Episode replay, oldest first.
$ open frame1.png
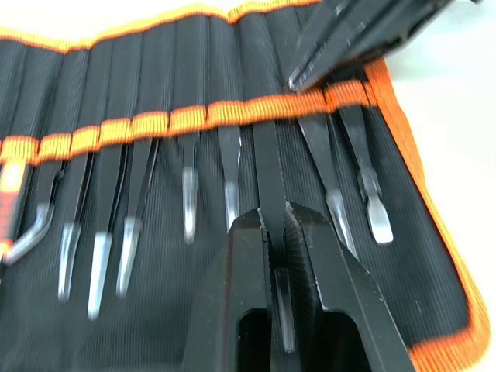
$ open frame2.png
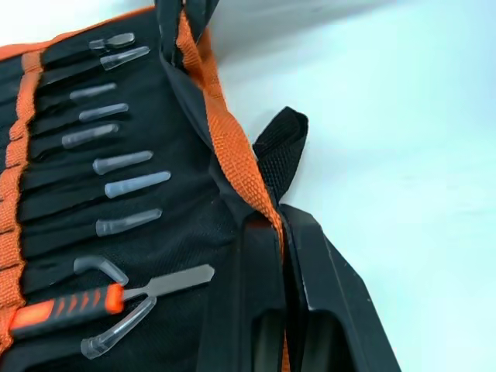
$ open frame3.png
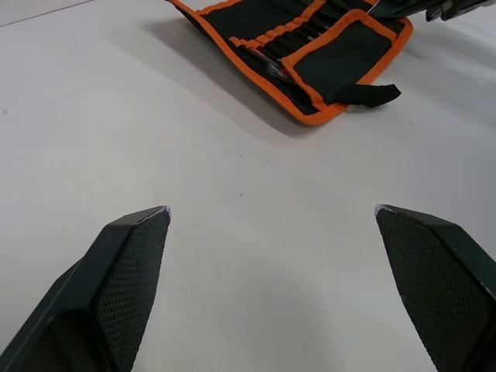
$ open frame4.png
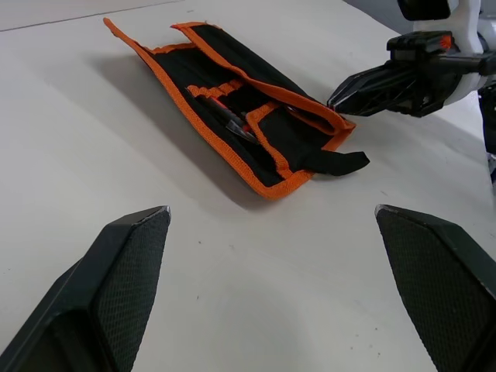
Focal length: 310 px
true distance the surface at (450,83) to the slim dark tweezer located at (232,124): 177 millimetres.
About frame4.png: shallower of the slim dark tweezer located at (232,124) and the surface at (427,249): The surface at (427,249).
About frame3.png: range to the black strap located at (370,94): 223 millimetres.
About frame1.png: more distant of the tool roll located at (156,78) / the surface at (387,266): The tool roll located at (156,78).
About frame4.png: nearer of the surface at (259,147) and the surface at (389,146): The surface at (259,147).
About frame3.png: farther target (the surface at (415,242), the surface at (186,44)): The surface at (186,44).
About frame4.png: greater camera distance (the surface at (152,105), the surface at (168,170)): The surface at (152,105).
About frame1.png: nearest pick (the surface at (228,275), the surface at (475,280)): The surface at (228,275).
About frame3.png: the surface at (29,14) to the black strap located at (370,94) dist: 259 millimetres.
